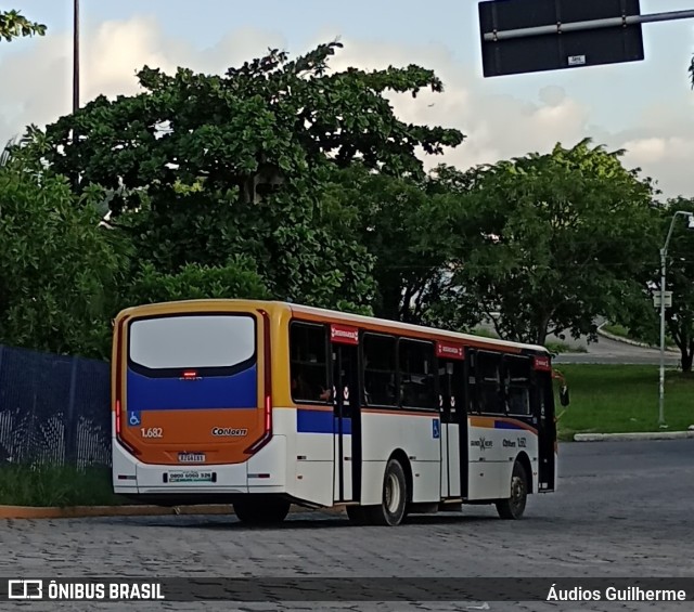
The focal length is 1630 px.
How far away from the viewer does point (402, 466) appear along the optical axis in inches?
859

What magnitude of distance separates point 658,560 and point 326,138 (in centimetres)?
2233

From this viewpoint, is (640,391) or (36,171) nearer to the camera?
(36,171)

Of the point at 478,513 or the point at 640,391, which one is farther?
the point at 640,391

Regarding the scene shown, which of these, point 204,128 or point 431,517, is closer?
point 431,517

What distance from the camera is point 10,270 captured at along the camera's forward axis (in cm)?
2503

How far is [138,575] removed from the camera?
40.0ft

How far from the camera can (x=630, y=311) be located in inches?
2879

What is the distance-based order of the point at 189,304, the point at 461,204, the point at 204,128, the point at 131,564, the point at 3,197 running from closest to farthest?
the point at 131,564 → the point at 189,304 → the point at 3,197 → the point at 204,128 → the point at 461,204

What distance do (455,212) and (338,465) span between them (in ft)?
160

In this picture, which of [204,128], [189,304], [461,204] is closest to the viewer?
[189,304]

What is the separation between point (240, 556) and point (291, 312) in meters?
5.25

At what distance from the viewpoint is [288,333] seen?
19.3m

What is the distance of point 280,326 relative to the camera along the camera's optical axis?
62.7 ft

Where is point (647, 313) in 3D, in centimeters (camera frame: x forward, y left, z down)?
(7338, -1359, 34)

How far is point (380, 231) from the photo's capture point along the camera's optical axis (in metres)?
70.1

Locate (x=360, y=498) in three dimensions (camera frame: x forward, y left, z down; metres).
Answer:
(20.47, -0.17, 2.43)

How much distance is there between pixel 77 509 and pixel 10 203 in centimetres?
581

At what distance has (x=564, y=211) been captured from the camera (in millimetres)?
71375

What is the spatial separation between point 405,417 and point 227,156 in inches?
500

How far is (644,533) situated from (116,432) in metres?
6.55

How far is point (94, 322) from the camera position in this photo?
26531 millimetres

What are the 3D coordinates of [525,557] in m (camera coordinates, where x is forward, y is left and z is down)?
(15.09, -1.66, 2.34)
